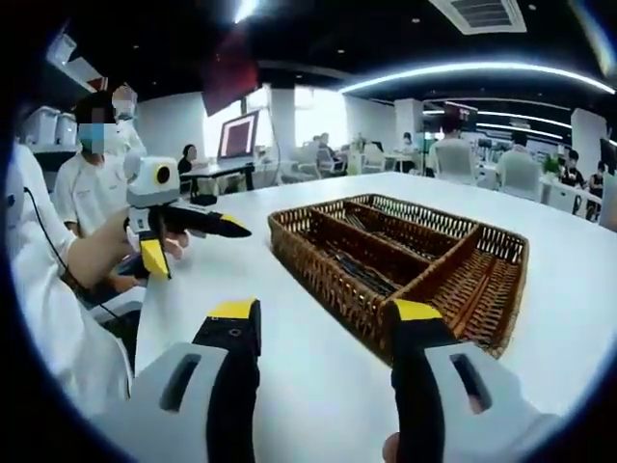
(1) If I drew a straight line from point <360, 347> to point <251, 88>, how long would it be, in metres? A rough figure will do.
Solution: approx. 0.86 metres
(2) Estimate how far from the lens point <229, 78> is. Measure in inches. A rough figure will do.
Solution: approx. 28 inches
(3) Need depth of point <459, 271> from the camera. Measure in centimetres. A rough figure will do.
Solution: approx. 22 centimetres
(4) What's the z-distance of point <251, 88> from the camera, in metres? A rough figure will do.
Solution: approx. 0.66 metres
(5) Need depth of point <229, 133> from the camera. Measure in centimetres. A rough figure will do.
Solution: approx. 92 centimetres
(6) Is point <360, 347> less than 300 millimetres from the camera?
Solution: yes
